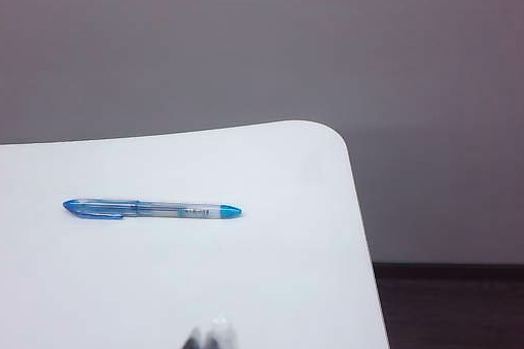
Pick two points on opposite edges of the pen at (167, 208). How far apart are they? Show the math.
True span ≈ 15.0 cm
Edge pixels: (67, 208), (240, 208)
Span in the image = 240 − 67 = 173 px
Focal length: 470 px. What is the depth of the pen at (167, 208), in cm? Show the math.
Distance = focal length × true span ÷ span in the image = 470 × 15.0 ÷ 173 = 40.8 cm
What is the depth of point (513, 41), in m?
0.74
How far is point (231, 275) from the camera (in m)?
0.34
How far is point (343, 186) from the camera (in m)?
0.40
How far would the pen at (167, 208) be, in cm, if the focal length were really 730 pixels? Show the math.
Distance = focal length × true span ÷ span in the image = 730 × 15.0 ÷ 173 = 63.3 cm
